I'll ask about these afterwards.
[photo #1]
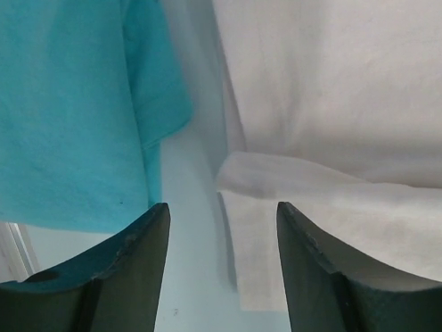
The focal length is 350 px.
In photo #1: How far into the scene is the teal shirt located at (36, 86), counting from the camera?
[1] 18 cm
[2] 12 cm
[1]
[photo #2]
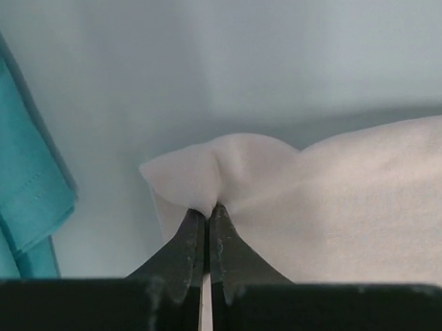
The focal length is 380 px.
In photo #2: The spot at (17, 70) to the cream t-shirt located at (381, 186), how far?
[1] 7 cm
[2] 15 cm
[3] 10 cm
[2]
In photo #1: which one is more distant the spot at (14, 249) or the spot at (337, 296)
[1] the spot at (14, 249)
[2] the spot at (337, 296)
[1]
